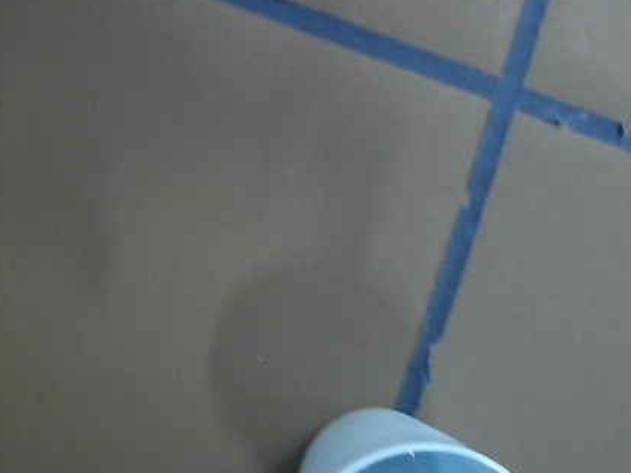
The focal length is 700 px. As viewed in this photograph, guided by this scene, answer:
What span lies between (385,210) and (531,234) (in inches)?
2.31

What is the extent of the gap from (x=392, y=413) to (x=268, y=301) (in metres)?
0.06

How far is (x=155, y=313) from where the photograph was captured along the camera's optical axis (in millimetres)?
264

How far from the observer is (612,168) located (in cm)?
27.6

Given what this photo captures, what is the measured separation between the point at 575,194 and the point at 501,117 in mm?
42

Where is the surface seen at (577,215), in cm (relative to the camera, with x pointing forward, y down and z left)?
(27.5, -0.8, -10.3)

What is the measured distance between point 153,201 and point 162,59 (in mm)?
53

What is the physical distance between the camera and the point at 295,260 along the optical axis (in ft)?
0.88

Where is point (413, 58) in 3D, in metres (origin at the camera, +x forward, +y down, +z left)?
(0.270, -0.069, -0.038)

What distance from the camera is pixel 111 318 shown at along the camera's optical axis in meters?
0.26

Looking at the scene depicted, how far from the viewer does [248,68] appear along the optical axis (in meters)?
0.27

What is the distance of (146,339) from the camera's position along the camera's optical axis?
26.4cm

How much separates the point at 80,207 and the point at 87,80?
0.155 feet

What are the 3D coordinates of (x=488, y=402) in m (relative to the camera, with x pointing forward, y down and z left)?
(0.273, 0.065, -0.067)

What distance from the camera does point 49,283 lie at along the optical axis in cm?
26.1

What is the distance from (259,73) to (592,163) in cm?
13.5

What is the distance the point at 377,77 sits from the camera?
26.9cm

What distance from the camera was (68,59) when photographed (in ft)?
0.86
